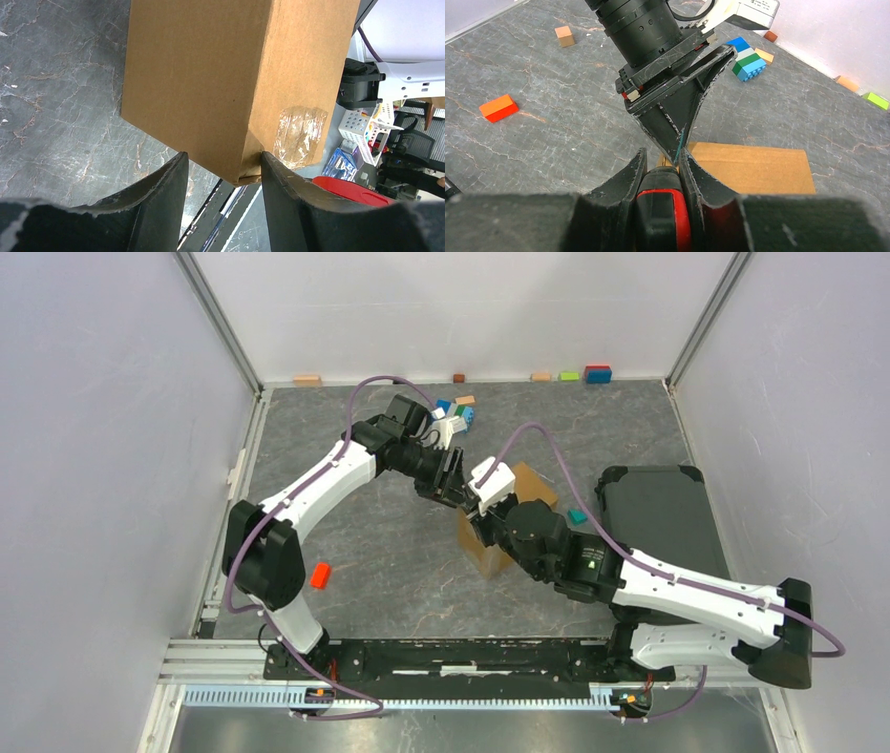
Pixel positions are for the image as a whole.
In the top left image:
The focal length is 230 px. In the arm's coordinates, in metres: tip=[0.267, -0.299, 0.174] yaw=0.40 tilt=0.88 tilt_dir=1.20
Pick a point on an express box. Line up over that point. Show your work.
Express box: pixel (210, 78)
Where the gripper would land: (223, 154)
Error right in the image ≈ 0.001 m
Error up in the image ≈ 0.048 m
Image right, in the arm's axes = (cos(yaw), sin(yaw)) = (cos(0.40), sin(0.40)) = (0.921, 0.389)
Image up, in the arm's axes = (-sin(yaw), cos(yaw)) = (-0.389, 0.921)
Move = error right · image right + error up · image up = 0.001 · (0.921, 0.389) + 0.048 · (-0.389, 0.921) = (-0.018, 0.045) m
New position = tip + move = (0.267, -0.299) + (-0.018, 0.045) = (0.249, -0.254) m
Length of the move = √((-0.018)² + 0.045²) = 0.048 m
Lined up already (within 0.02 m)? 0.048 ≥ 0.02, so no
